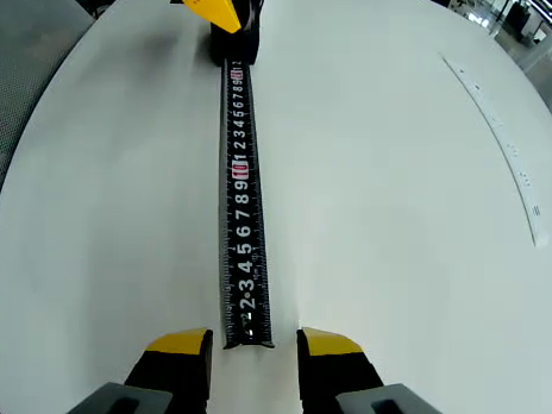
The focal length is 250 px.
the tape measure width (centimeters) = 2.4
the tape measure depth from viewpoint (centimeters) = 13.6
